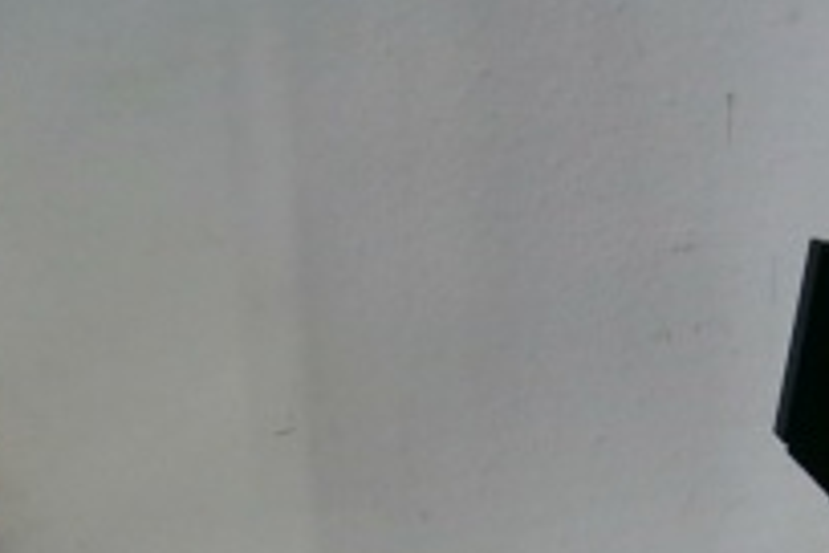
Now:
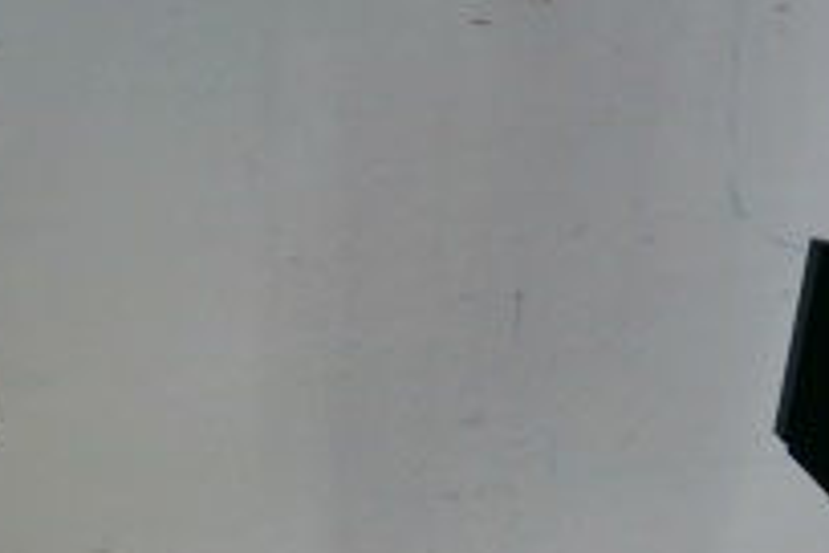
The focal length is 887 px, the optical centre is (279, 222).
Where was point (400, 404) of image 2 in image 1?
[603, 235]
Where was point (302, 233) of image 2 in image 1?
[490, 45]
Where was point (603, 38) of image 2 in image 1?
out of view
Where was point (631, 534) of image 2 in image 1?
out of view
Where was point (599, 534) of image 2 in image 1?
hidden
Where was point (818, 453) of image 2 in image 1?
on the gripper
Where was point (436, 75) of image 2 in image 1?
out of view
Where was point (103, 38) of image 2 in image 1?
out of view
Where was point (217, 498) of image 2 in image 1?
[406, 361]
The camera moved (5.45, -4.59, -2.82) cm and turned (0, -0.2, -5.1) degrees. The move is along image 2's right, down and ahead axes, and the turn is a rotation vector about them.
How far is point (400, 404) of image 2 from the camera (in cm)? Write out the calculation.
Same point in image 1: (603, 235)
Lens distortion: small
Corrected for the turn = (603, 235) rotated by (0, 0.2, 5.1) degrees = (604, 264)
Shift in x = 604 - 400 = 204 px
Pixels from centre = 604 - 279 = 325 px
Depth = (focal length × move right - pixels from centre × move ahead) / shift = (887 × 5.45 - 325 × (-2.82)) / 204 = (4834.15 - (-916.5)) / 204 = 5750.65 / 204 = 28.2 cm
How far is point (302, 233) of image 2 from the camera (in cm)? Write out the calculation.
Same point in image 1: (490, 45)
Lens distortion: small
Corrected for the turn = (490, 45) rotated by (0, 0.2, 5.1) degrees = (508, 64)
Shift in x = 508 - 302 = 206 px
Pixels from centre = 508 - 279 = 229 px
Depth = (focal length × move right - pixels from centre × move ahead) / shift = (887 × 5.45 - 229 × (-2.82)) / 206 = (4834.15 - (-645.78)) / 206 = 5479.93 / 206 = 26.6 cm
